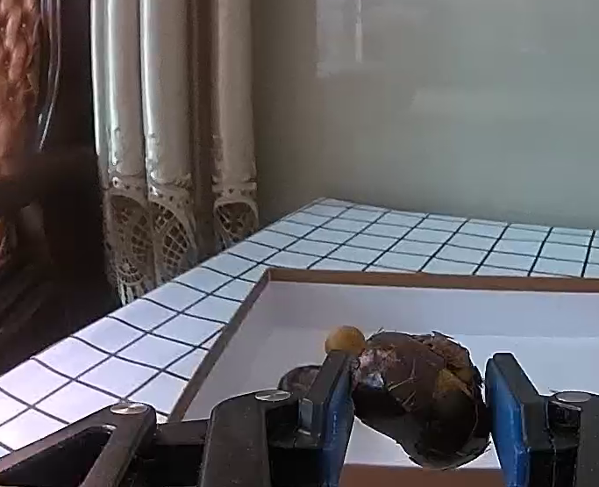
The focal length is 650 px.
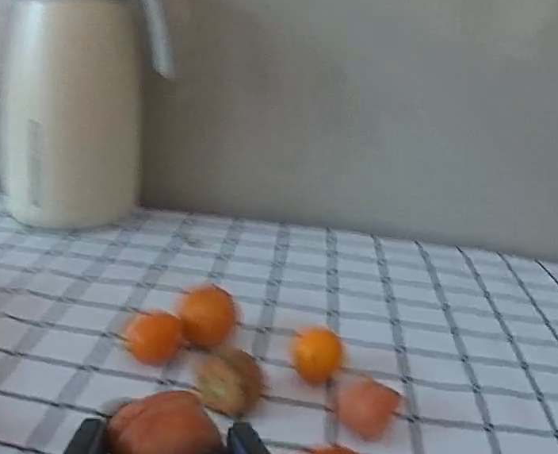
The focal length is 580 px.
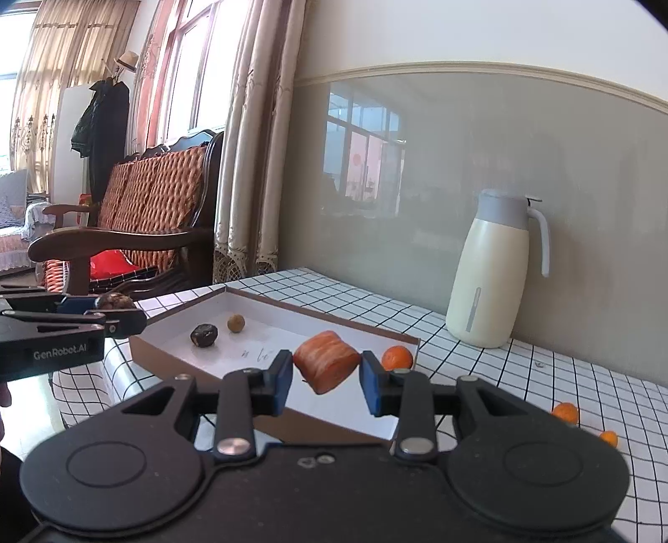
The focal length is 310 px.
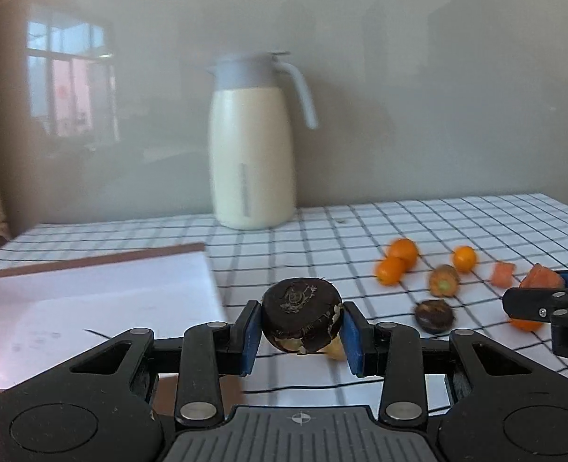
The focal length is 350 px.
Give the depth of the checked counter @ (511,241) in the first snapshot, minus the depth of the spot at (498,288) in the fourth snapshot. 32.0 cm.
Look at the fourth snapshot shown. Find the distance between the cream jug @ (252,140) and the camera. 50.4 cm.
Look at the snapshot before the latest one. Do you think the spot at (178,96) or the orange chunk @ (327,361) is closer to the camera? The orange chunk @ (327,361).
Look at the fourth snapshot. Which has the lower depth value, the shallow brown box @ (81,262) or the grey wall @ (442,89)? The shallow brown box.
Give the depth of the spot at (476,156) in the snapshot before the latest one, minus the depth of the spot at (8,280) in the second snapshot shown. 13.2 cm.
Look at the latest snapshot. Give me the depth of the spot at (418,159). 64.0 cm.
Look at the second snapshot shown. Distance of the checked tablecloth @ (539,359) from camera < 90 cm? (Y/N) Y.
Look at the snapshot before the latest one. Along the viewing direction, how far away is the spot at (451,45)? 52.5 cm.
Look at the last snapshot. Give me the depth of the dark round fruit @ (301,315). 14.2 cm.
